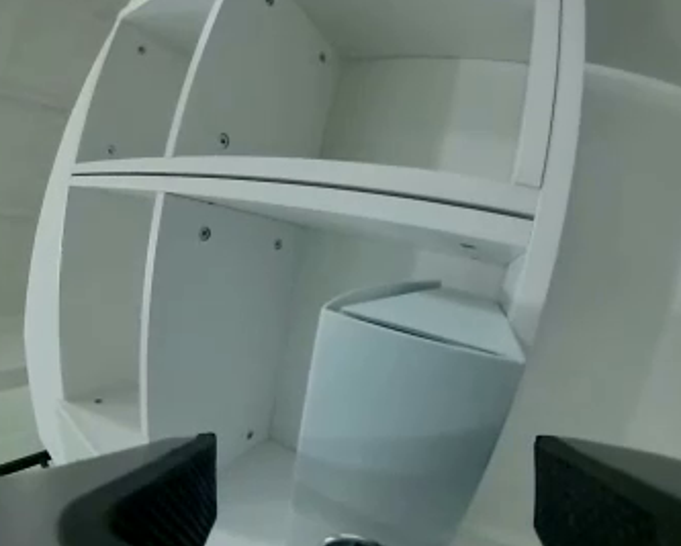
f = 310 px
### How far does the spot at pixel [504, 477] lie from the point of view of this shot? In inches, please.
13.7 inches

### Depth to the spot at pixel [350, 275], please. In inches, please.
17.9 inches

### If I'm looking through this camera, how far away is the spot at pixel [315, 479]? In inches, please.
3.5 inches

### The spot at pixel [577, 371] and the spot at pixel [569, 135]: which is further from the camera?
The spot at pixel [577, 371]

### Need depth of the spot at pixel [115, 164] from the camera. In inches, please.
13.2 inches

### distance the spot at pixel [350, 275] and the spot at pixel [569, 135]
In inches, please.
13.7 inches

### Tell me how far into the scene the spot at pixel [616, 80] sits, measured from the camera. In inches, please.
11.5 inches

